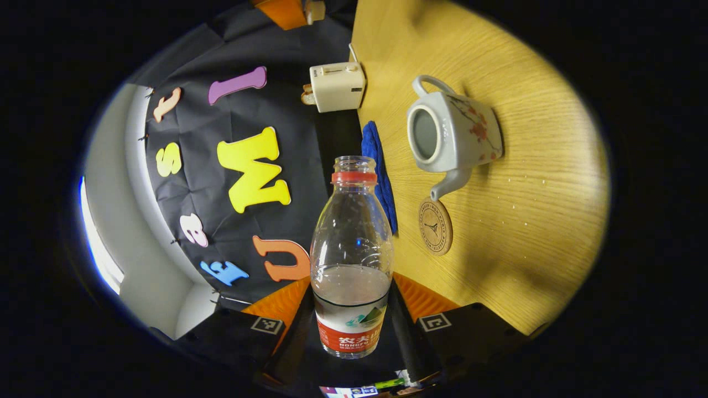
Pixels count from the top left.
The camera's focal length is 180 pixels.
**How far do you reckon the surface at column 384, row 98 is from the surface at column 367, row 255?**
38.6 centimetres.

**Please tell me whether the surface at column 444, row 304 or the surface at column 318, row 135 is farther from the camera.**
The surface at column 318, row 135.

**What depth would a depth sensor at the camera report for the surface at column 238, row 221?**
68.6 centimetres.

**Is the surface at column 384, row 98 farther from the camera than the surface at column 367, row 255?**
Yes.

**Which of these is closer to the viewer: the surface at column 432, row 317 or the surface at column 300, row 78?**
The surface at column 432, row 317.

